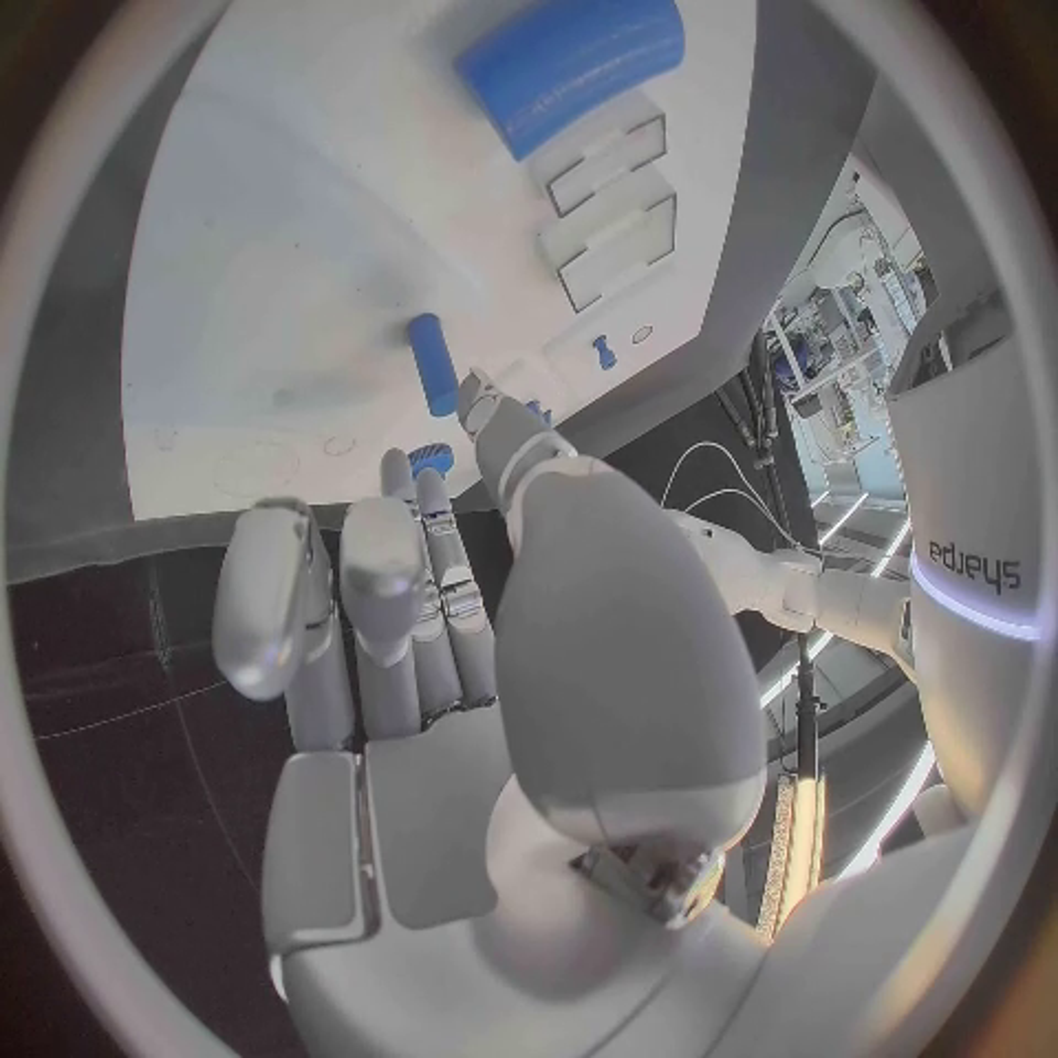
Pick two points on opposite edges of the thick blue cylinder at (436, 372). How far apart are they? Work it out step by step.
True size ≈ 4.2 cm
Opposite edges: (421, 317), (448, 412)
Size in pixels = √((448 − 421)² + (412 − 317)²) = 99 px
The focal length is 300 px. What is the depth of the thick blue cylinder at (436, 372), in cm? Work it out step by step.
Depth = focal length × true size ÷ size in pixels = 300 × 4.2 ÷ 99 = 12.7 cm
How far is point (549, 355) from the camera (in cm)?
21.3
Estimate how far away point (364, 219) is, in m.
0.076
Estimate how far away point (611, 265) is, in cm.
12.6
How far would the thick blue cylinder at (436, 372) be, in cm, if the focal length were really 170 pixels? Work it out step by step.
Depth = focal length × true size ÷ size in pixels = 170 × 4.2 ÷ 99 = 7.2 cm
